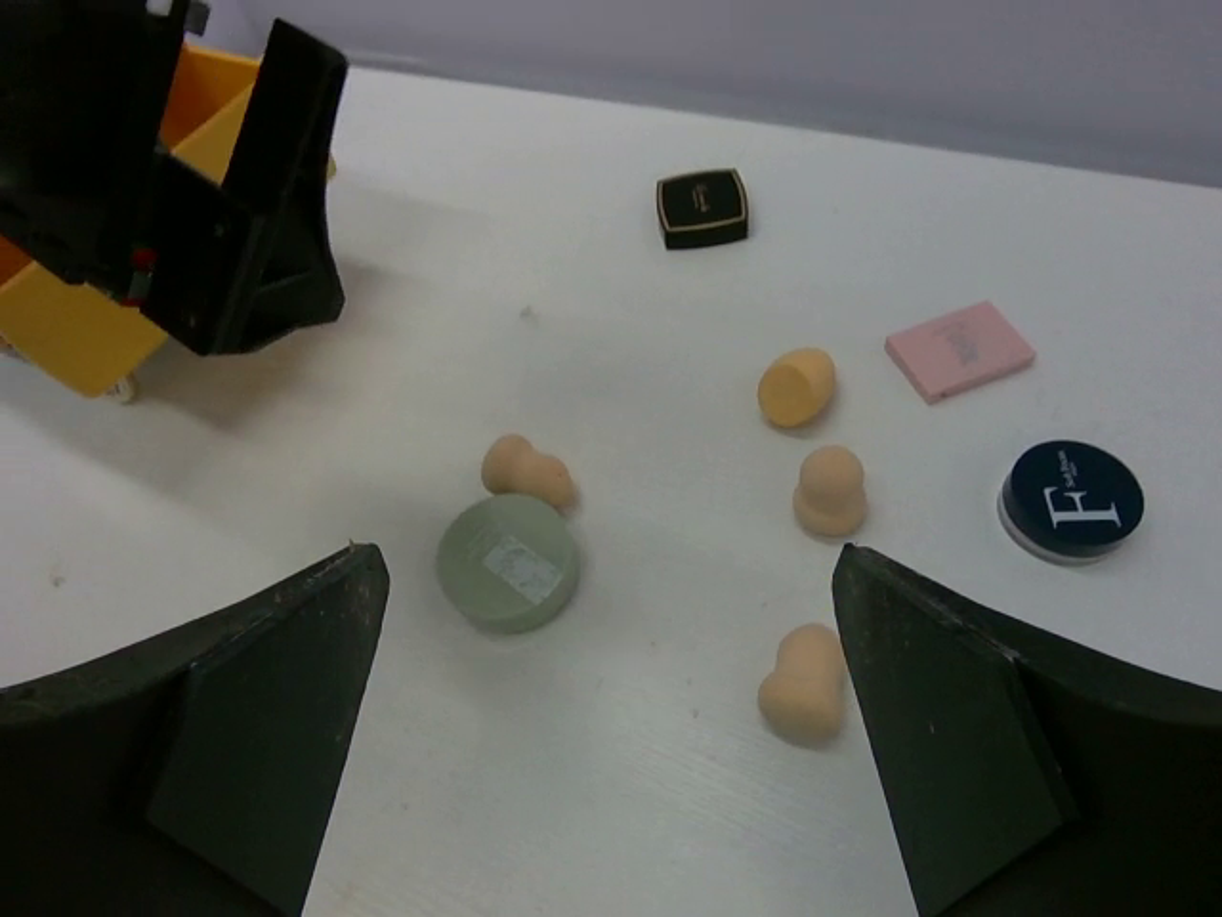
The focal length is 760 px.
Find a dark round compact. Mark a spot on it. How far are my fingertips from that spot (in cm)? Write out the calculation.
Where the fingertips would meet: pixel (604, 561), depth ≈ 14.9 cm
Dark round compact: pixel (1072, 501), depth ≈ 38.2 cm
Ahead = object depth - fingertip depth = 38.2 - 14.9 = 23.3 cm
Right of the fingertips ≈ 24.0 cm
Down from the fingertips ≈ 0.3 cm
Straight-line distance = √(ahead² + right² + down²) = √(23.3² + 24.0² + 0.3²) = 33.5 cm
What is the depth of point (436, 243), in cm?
60.8
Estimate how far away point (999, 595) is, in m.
0.386
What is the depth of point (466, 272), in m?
0.583
